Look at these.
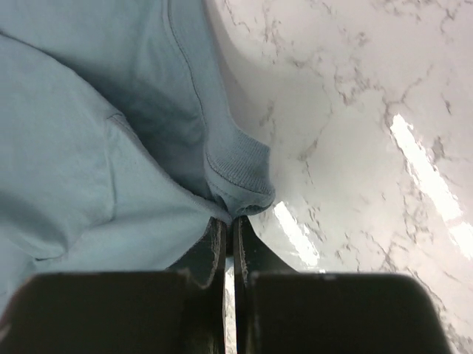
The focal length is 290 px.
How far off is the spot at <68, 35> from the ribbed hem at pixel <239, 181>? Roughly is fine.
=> It comes to 17 cm.
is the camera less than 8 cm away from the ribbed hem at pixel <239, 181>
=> no
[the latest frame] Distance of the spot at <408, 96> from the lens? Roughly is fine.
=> The camera is 15 cm from the spot at <408, 96>.
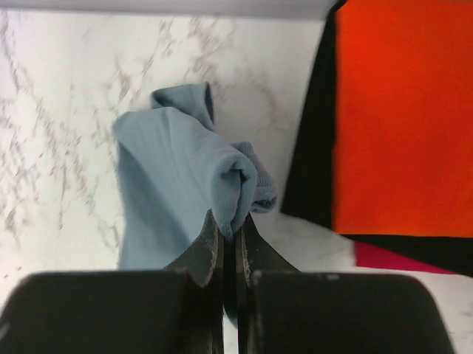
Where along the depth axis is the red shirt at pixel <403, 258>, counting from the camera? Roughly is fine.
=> The camera is 30 cm from the red shirt at pixel <403, 258>.
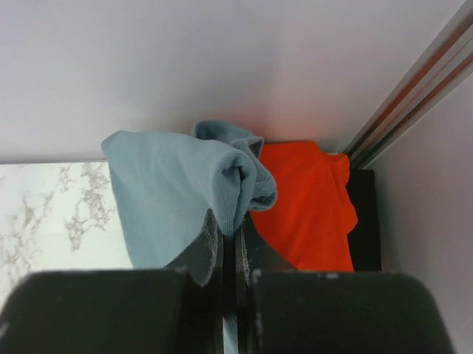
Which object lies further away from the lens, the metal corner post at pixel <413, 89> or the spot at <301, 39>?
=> The more distant is the metal corner post at pixel <413, 89>.
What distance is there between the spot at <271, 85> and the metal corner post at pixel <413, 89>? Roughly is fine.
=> Around 14 cm.
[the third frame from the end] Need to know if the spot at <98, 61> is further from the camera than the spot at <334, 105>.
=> yes
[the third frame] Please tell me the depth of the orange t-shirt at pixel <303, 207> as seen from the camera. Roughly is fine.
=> The camera is 36 cm from the orange t-shirt at pixel <303, 207>.
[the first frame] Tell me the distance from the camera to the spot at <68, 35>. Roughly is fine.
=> That's 21 cm.
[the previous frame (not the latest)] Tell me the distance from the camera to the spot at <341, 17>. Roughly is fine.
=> The spot at <341, 17> sits about 24 cm away.
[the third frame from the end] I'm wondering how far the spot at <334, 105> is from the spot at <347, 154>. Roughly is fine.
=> Straight line: 3 cm.
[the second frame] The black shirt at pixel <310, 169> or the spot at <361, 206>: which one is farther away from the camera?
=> The black shirt at pixel <310, 169> is further.
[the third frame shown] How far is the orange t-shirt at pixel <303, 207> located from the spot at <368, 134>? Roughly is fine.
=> I'd say 13 cm.
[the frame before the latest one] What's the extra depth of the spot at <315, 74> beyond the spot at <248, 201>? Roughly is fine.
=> 18 cm.
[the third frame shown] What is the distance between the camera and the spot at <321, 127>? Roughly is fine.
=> Close to 38 cm.
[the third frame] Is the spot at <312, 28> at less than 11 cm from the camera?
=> no
